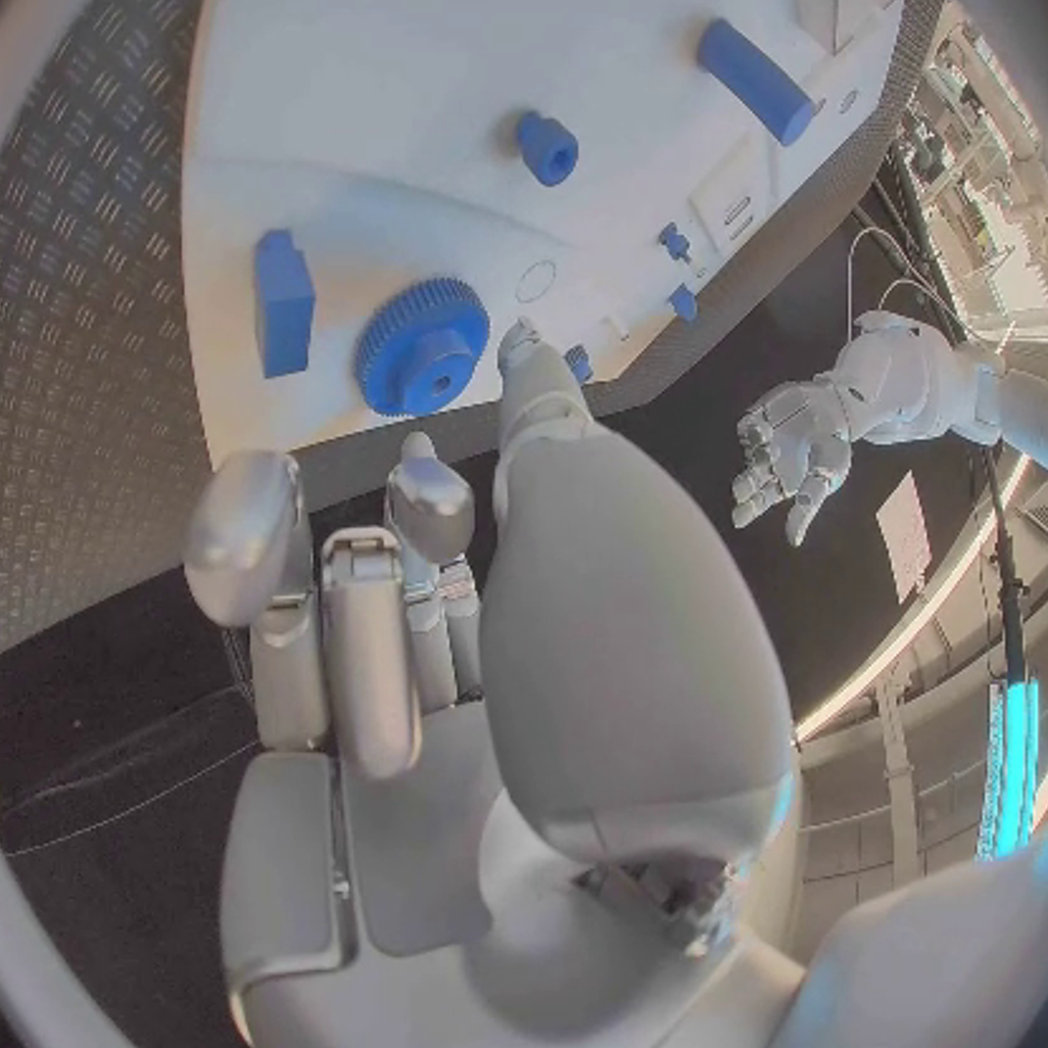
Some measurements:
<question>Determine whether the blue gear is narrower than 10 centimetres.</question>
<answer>yes</answer>
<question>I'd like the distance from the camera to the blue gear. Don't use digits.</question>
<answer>twelve centimetres</answer>
